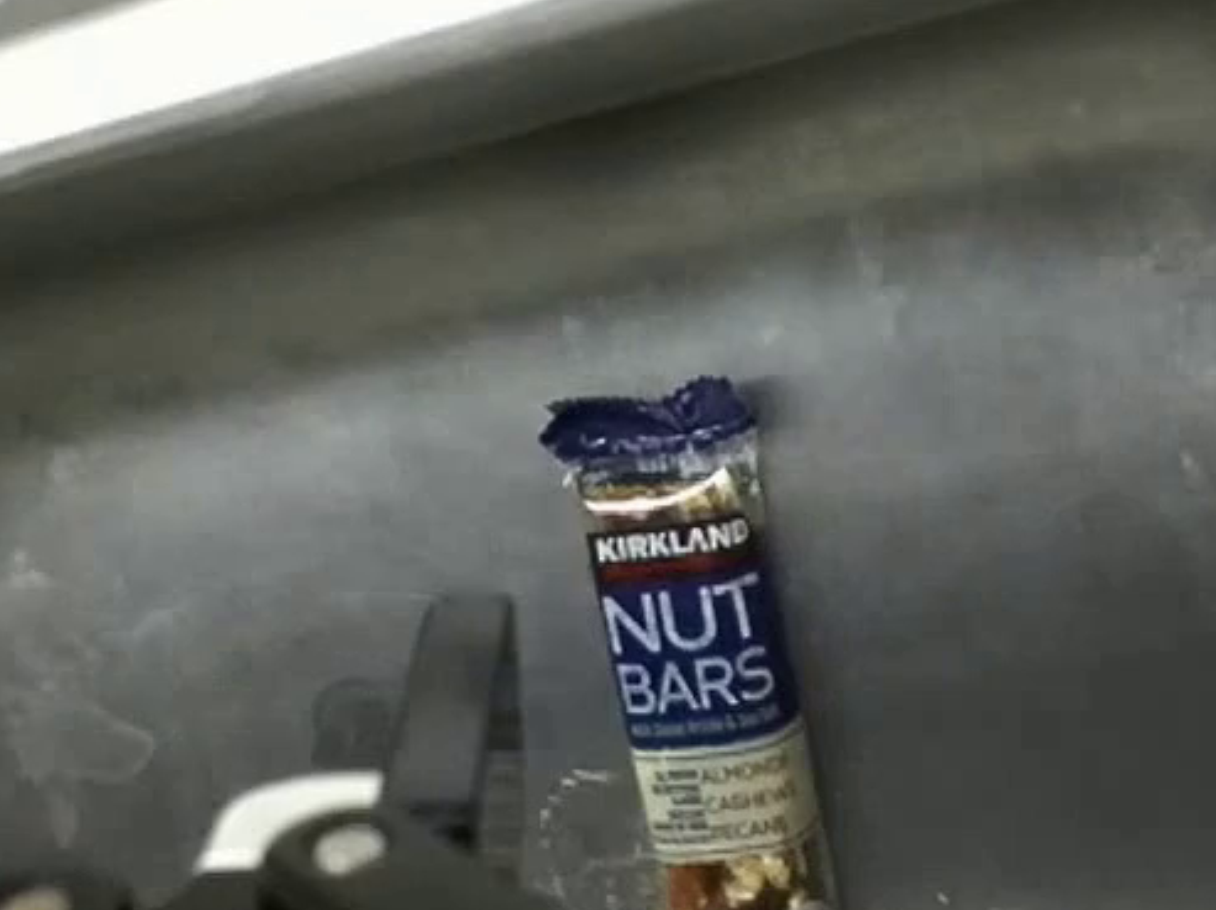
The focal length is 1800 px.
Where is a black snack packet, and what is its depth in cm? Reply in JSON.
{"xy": [696, 674], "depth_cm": 34.9}
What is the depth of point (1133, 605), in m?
0.348
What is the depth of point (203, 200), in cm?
31.5
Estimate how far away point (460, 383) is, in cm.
36.4
